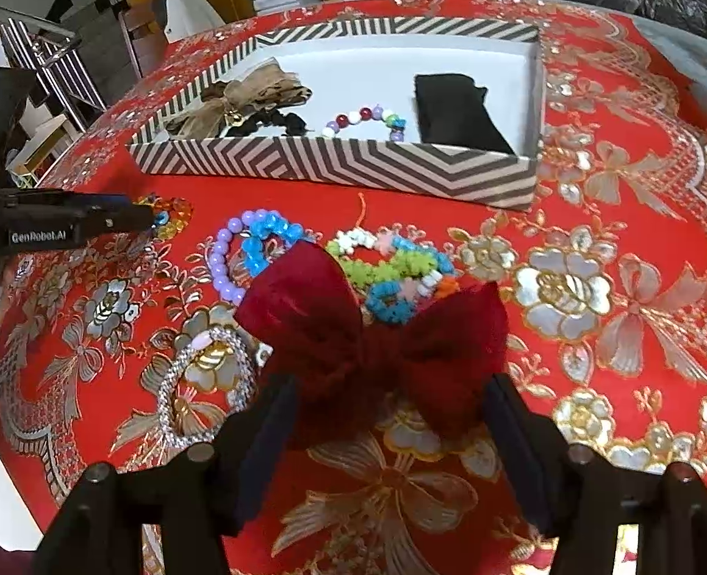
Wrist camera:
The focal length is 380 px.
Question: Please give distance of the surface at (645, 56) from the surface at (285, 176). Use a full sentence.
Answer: Taking depth into account, the surface at (645, 56) and the surface at (285, 176) are 16.6 inches apart.

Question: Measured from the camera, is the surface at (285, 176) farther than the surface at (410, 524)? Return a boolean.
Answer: True

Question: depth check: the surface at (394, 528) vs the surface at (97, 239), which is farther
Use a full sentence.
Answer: Given the surface at (394, 528) and the surface at (97, 239), the farther one from the lens is the surface at (97, 239).

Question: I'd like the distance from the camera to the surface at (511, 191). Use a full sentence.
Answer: From the viewpoint of this photo, the surface at (511, 191) is 6.8 inches away.

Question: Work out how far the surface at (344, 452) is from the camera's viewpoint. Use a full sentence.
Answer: The surface at (344, 452) sits 5.4 inches from the camera.

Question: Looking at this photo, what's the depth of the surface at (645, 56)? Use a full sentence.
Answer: The surface at (645, 56) has a depth from the camera of 10.4 inches.

